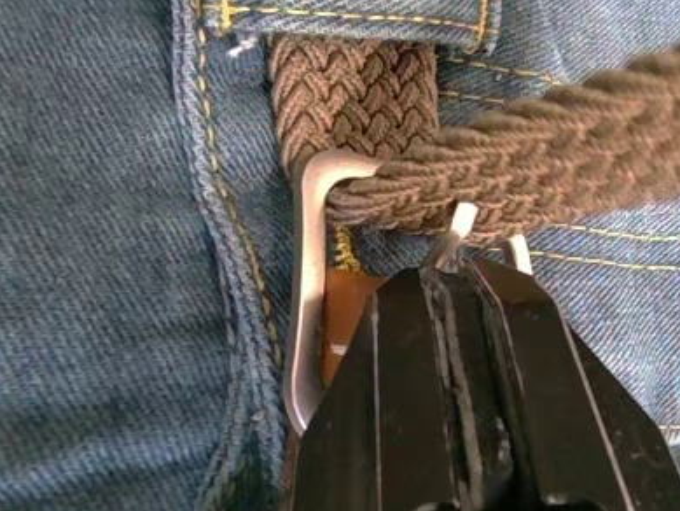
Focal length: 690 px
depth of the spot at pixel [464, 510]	6 cm
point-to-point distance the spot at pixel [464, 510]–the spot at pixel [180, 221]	5 cm
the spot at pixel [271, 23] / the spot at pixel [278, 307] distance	4 cm
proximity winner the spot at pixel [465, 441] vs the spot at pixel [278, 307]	the spot at pixel [465, 441]
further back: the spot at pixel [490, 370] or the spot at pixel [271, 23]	the spot at pixel [271, 23]
